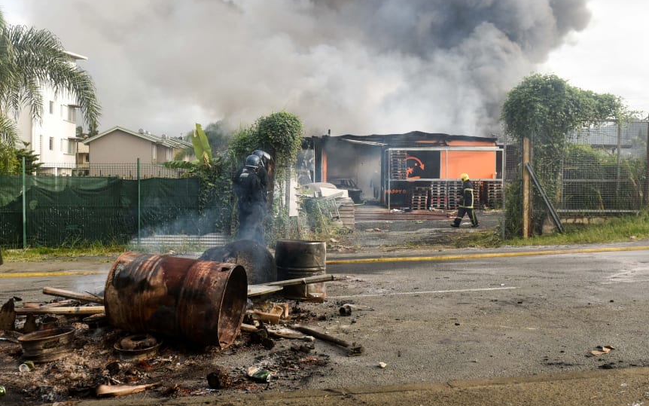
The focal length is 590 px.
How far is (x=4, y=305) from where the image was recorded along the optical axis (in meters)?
5.22

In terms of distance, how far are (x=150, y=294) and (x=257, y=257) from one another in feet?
7.41

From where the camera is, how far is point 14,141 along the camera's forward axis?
51.4 feet

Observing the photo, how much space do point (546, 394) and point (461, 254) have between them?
757 cm

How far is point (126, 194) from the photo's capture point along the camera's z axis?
12.9 m

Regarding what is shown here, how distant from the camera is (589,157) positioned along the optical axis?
1382 cm

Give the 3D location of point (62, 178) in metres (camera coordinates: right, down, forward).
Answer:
(-5.79, -0.53, 12.75)

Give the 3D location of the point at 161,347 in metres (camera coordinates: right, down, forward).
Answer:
(-1.32, 1.17, 4.68)

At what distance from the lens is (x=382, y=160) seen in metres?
31.4

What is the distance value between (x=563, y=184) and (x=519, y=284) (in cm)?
676

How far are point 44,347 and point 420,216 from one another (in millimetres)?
18585

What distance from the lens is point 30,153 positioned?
22.5 meters

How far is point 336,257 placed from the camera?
1126cm

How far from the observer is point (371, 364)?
14.8ft

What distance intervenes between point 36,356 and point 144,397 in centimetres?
119

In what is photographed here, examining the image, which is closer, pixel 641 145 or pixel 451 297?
pixel 451 297

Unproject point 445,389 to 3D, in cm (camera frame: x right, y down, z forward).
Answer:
(81, 125, 398)

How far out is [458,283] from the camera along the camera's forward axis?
26.2 ft

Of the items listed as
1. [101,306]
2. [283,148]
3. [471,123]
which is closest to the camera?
[101,306]

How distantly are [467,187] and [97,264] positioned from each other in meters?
10.8

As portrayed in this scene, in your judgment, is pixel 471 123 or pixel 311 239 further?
pixel 471 123

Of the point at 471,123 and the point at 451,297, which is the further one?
the point at 471,123

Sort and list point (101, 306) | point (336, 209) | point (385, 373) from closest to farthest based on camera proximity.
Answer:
1. point (385, 373)
2. point (101, 306)
3. point (336, 209)
